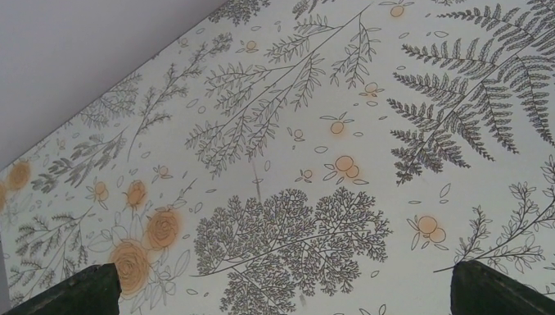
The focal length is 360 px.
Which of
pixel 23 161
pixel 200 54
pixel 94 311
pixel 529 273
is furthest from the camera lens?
pixel 23 161

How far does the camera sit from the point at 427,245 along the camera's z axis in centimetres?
19.7

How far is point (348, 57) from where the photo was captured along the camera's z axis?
239mm

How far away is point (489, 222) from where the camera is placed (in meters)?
0.190

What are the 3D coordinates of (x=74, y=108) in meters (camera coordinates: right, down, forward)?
(-0.188, -0.045, 0.324)

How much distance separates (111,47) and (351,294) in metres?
0.262

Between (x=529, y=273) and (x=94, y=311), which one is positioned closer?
(x=94, y=311)

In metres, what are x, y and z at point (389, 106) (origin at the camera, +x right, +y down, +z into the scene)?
(0.070, -0.032, 0.223)

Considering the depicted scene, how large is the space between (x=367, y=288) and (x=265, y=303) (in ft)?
0.211

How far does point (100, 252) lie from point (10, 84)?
15.3 centimetres

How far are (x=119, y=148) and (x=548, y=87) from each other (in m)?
0.300

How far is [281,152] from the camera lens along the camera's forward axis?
0.242m

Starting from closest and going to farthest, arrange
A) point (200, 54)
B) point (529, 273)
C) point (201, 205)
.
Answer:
point (529, 273)
point (201, 205)
point (200, 54)

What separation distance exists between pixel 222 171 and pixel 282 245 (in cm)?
6.9

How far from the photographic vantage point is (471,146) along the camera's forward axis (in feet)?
0.660

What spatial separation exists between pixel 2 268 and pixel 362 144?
14.66 inches

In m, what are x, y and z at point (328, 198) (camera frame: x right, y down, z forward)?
(0.032, 0.025, 0.223)

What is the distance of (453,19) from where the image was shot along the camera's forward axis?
0.723 feet

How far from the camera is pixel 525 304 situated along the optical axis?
67 mm

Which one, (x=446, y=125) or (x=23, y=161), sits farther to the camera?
(x=23, y=161)

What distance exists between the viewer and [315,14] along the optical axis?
0.256m

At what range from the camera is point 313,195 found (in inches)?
8.94

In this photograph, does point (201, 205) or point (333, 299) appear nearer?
point (333, 299)
